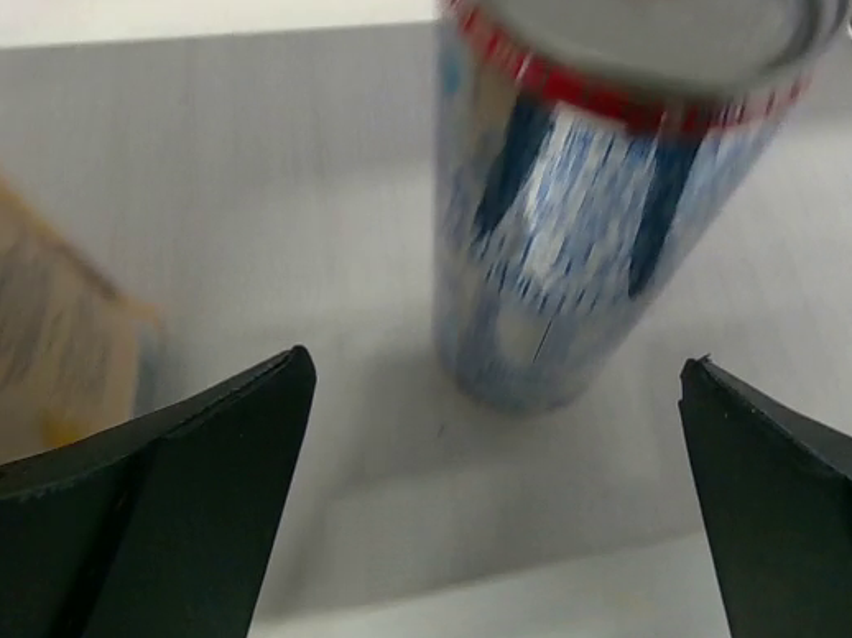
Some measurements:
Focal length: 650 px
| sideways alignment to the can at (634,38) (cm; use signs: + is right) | 1.9 |
